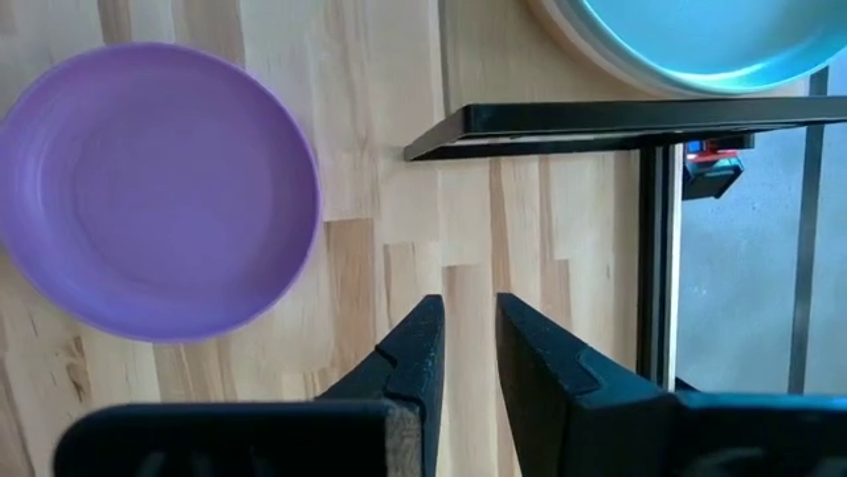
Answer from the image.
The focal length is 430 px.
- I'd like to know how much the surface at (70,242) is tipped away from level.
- 26°
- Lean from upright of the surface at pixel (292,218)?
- 58°
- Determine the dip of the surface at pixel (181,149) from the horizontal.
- 2°
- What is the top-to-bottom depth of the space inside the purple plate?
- 2.1 cm
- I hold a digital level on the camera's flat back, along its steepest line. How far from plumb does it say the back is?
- 76°
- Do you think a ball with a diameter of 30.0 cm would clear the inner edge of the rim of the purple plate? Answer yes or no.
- no
